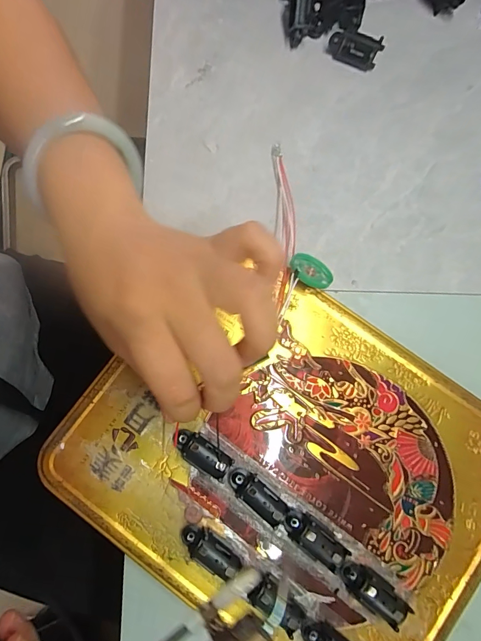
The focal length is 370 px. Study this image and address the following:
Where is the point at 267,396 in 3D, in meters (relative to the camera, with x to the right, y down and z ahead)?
(0.014, 0.048, 0.221)

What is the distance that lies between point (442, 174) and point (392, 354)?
0.459 feet

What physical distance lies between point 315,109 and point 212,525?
0.291 m

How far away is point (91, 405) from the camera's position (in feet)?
0.669

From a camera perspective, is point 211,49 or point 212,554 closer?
point 212,554

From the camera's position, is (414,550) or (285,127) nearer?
(414,550)

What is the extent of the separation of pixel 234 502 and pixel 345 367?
0.103 metres

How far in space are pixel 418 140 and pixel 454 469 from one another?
223mm

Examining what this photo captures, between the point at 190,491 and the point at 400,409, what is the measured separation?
0.130 metres

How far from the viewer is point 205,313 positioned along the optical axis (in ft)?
0.484

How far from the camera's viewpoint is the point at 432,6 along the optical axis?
33.4 centimetres

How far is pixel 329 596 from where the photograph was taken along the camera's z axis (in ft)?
0.640

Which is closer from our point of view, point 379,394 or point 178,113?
point 379,394

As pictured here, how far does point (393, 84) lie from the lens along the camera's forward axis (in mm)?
311

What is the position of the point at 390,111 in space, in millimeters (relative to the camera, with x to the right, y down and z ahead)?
(101, -143, 306)

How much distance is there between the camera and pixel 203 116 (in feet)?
0.934

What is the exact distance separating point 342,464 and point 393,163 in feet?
0.682

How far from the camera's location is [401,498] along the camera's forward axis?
0.215 meters

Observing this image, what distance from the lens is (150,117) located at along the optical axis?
0.274m

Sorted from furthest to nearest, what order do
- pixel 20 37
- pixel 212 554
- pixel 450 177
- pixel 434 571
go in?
pixel 450 177, pixel 20 37, pixel 434 571, pixel 212 554

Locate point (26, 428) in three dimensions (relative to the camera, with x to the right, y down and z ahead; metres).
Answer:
(-0.223, 0.114, 0.344)

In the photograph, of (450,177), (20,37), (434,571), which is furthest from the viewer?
(450,177)

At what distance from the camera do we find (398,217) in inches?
11.14
